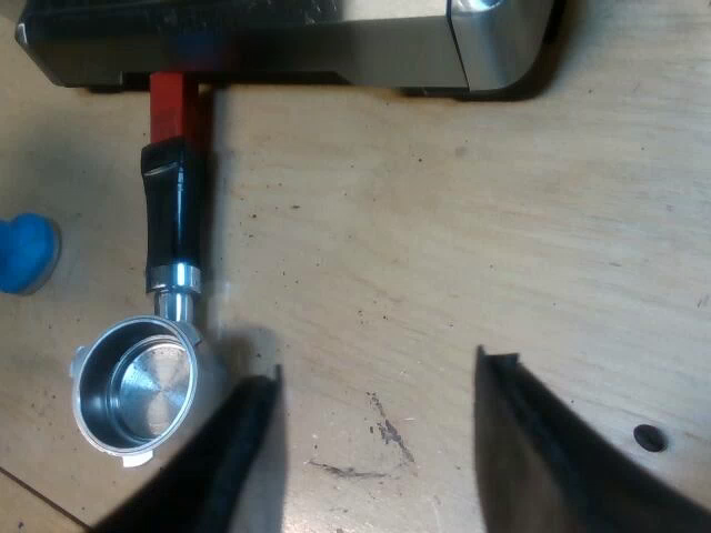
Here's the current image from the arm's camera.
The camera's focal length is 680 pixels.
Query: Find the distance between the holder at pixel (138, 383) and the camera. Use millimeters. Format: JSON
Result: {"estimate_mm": 304}
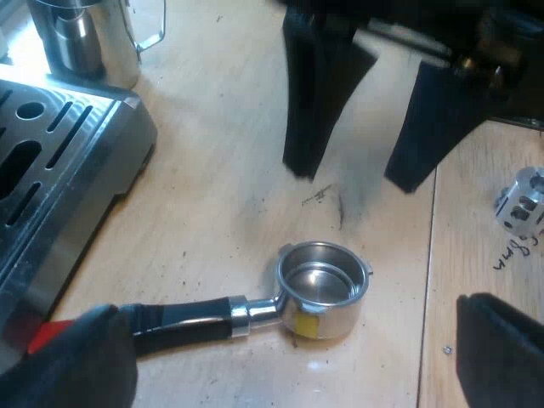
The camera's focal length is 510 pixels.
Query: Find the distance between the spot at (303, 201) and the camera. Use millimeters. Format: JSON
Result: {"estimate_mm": 415}
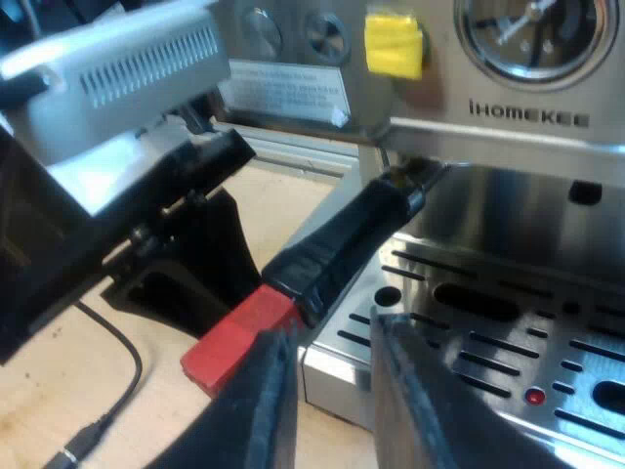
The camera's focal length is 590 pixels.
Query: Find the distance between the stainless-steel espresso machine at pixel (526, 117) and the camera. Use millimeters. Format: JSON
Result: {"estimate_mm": 178}
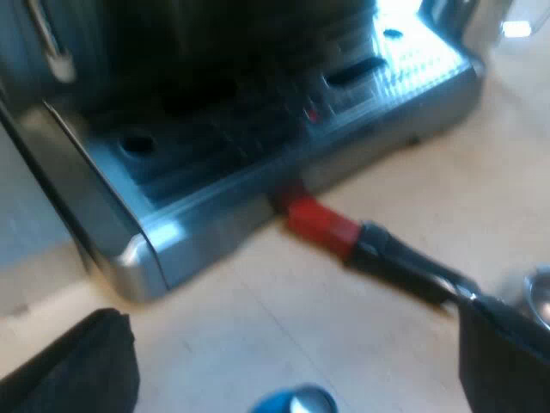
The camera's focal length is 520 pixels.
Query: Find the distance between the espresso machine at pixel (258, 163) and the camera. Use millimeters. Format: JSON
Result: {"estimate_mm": 323}
